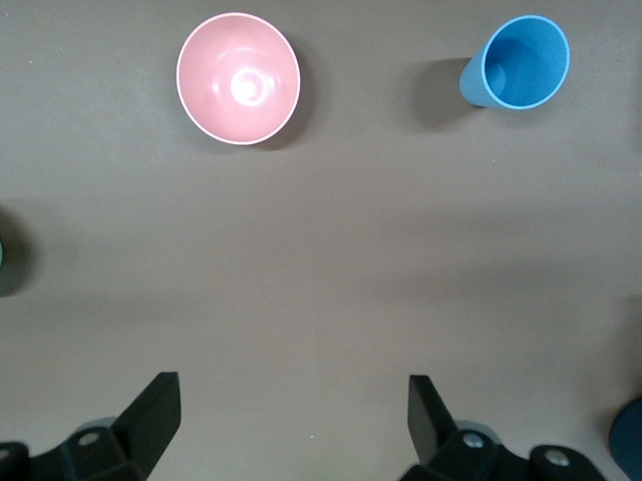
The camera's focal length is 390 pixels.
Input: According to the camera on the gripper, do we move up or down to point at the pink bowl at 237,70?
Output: up
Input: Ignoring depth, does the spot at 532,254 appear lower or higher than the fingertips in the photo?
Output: Higher.
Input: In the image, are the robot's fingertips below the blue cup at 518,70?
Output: Yes.
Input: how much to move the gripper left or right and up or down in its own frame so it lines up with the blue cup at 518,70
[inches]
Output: right 9.3, up 8.8
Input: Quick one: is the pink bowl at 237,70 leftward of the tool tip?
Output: Yes.
